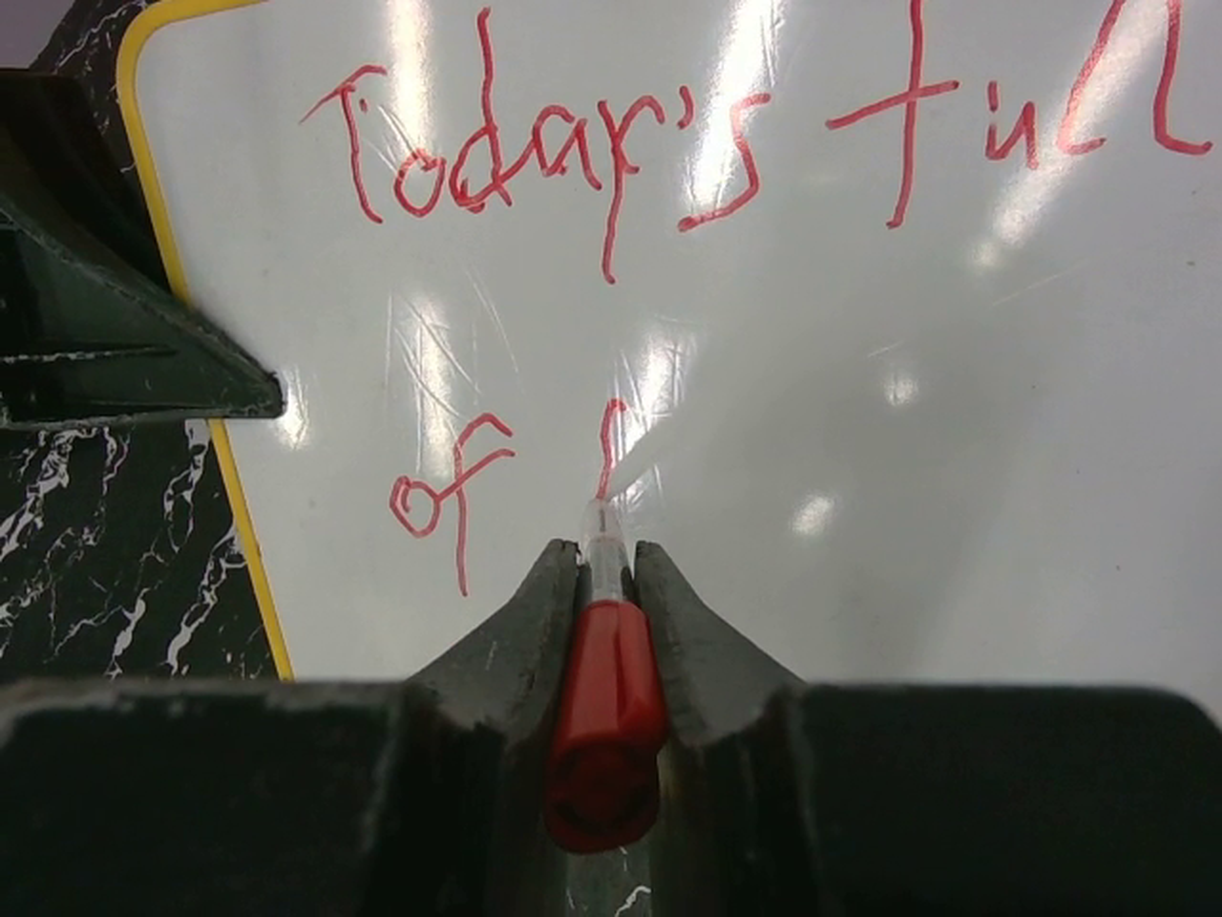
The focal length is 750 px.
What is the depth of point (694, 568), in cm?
24.2
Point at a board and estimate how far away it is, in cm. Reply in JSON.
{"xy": [881, 262], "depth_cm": 20.4}
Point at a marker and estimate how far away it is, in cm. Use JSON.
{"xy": [600, 788], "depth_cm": 7.9}
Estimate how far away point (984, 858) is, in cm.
2.9
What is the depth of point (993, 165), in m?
0.19
